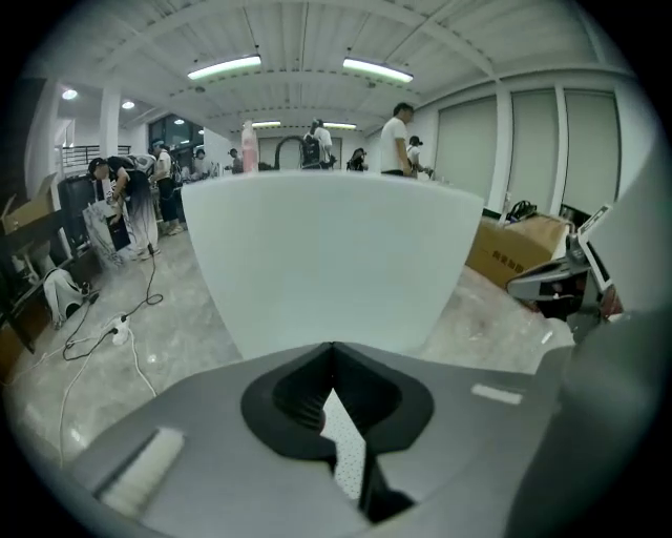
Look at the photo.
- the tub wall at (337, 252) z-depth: 0.325 meters.
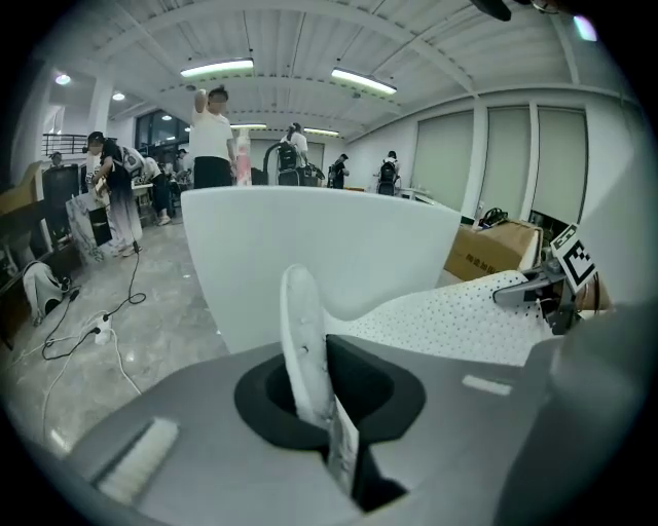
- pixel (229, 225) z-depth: 0.261 meters.
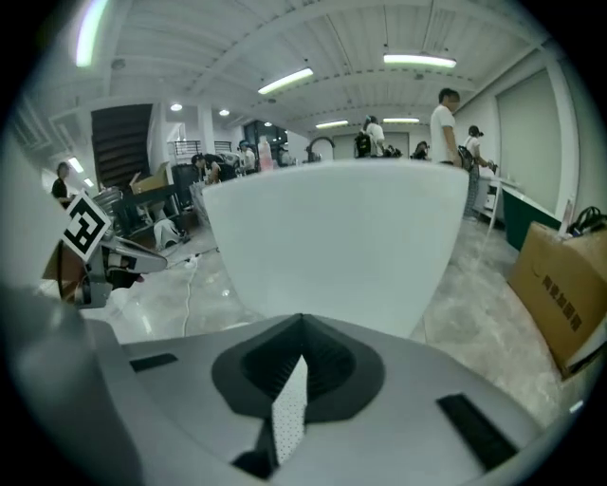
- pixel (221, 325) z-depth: 0.590 meters.
